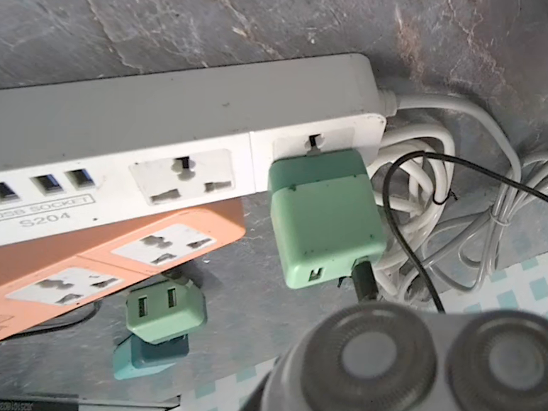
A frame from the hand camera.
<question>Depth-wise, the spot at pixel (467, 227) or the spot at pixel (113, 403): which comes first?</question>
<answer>the spot at pixel (467, 227)</answer>
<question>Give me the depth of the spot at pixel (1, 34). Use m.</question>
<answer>0.18 m</answer>
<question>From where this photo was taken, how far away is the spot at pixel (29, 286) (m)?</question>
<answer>0.27 m</answer>
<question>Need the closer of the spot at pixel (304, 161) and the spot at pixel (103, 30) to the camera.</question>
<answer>the spot at pixel (103, 30)</answer>
